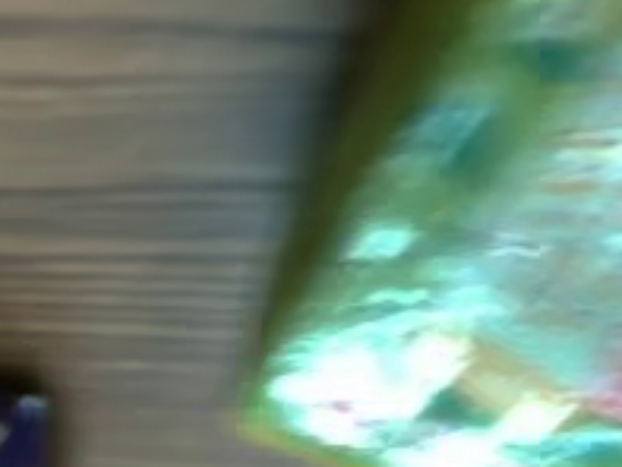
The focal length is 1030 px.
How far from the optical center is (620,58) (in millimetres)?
107

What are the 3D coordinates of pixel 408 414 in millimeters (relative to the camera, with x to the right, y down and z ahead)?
(14, 25, 143)

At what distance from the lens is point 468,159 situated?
118mm

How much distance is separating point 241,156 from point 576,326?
69 millimetres

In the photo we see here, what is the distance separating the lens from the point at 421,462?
5.82 inches

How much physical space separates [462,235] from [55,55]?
0.082m

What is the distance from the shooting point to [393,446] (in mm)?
147

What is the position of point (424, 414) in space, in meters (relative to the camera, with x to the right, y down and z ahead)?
(0.016, 0.025, 0.142)

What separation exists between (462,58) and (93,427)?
0.145 metres

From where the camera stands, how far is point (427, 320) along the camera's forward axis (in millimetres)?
133

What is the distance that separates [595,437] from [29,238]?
0.111 metres

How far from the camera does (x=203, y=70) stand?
16.7 centimetres

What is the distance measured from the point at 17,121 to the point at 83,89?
1.5 cm

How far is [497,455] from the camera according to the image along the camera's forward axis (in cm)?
14.5

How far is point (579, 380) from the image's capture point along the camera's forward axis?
0.135m

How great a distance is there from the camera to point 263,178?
178mm

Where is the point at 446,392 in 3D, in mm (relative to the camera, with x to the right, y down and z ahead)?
(18, 21, 139)
